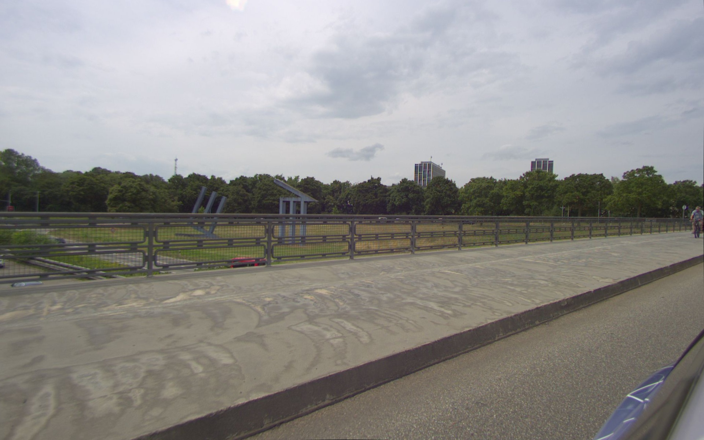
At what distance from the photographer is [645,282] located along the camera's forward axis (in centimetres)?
805

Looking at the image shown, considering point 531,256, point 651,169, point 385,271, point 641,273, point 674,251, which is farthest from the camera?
point 651,169

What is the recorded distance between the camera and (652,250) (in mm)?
12843

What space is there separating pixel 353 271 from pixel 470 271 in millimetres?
2429

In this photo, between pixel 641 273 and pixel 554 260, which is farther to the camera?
pixel 554 260

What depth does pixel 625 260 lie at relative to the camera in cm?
998

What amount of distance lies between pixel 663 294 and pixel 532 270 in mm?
2223

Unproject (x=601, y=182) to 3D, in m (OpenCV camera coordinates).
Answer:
(50.45, -6.28, 72.15)

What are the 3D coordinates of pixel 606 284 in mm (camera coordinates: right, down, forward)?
(4834, 1227, 6788)

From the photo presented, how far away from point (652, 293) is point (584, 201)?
82.0 metres

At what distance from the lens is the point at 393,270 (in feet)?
24.3

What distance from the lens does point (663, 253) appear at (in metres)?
12.0

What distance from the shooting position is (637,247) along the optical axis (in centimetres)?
1376

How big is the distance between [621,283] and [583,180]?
259 feet

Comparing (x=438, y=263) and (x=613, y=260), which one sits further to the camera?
(x=613, y=260)

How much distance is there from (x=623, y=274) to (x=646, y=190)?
7213 centimetres

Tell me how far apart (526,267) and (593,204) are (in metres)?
77.4

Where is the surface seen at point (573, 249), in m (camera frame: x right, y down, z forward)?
(7.75, 1.09, 12.48)

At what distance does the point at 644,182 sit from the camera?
64027 mm

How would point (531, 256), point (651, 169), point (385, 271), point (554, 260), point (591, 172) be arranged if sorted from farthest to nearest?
point (591, 172) > point (651, 169) > point (531, 256) > point (554, 260) > point (385, 271)

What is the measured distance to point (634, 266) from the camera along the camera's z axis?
29.3 ft

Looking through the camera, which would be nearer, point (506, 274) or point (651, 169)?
point (506, 274)

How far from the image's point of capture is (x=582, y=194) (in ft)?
237
